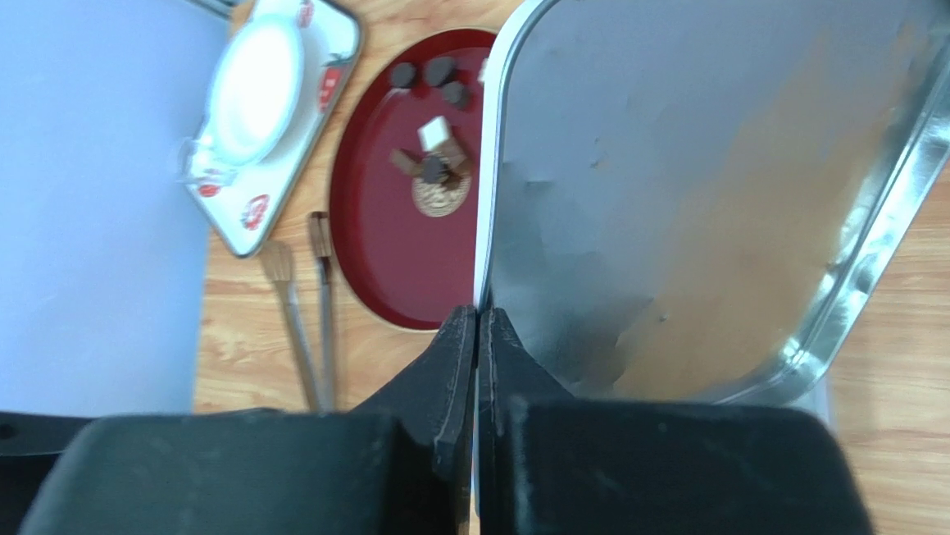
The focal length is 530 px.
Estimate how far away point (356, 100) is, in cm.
59.2
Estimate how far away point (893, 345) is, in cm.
31.5
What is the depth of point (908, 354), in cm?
31.1
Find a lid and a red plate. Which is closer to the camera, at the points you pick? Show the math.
Lid: at (732, 106), depth ~ 15.8 cm
Red plate: at (404, 251), depth ~ 55.7 cm
Depths: 15.8 < 55.7
Closer to the camera: lid
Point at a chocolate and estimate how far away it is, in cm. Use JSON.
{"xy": [440, 66], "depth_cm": 53.1}
